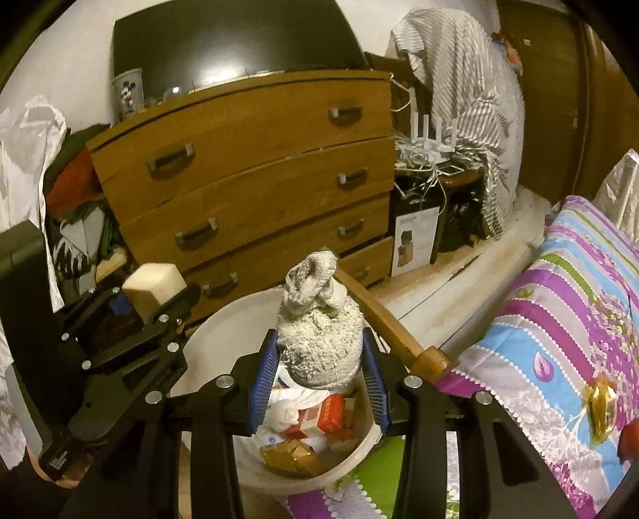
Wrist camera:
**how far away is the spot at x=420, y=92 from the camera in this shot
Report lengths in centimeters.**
roughly 95 centimeters

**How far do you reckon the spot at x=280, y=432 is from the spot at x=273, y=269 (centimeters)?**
roughly 48 centimeters

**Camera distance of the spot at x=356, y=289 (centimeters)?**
roughly 33 centimeters

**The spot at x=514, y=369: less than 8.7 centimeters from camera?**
no

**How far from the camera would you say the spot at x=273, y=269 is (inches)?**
roughly 28 inches

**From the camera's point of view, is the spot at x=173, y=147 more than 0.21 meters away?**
yes

